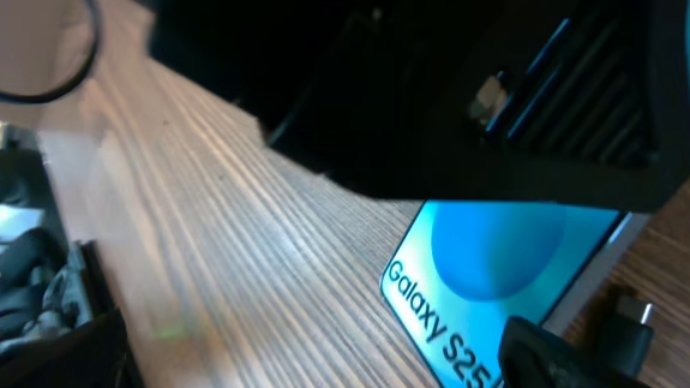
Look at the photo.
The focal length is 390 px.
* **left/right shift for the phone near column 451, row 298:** right: 4.6 cm
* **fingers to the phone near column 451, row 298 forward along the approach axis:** 3.0 cm
